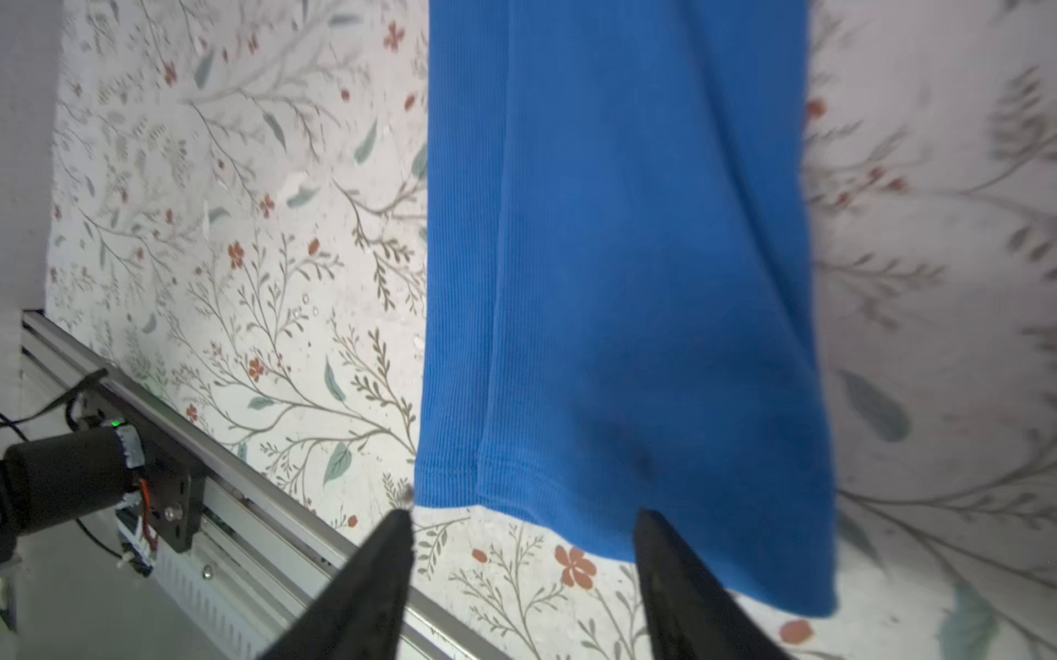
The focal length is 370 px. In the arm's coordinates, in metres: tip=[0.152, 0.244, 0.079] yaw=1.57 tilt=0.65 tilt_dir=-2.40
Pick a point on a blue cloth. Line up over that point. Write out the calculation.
Blue cloth: at (622, 388)
Going straight down, the gripper lands at: (583, 461)
Offset right in the picture ≈ 0.014 m
Offset up in the picture ≈ 0.027 m
Picture right, in the arm's axes = (cos(yaw), sin(yaw)) = (cos(1.57), sin(1.57)) = (0.001, 1.000)
Picture up, in the arm's axes = (-sin(yaw), cos(yaw)) = (-1.000, 0.001)
Move = offset right × picture right + offset up × picture up = 0.014 × (0.001, 1.000) + 0.027 × (-1.000, 0.001) = (-0.027, 0.014) m
Goal = tip + move = (0.152, 0.244) + (-0.027, 0.014) = (0.125, 0.258) m
Distance to move = √((-0.027)² + 0.014²) = 0.030 m
Lined up before moving (within 0.02 m)? 0.030 ≥ 0.02, so no
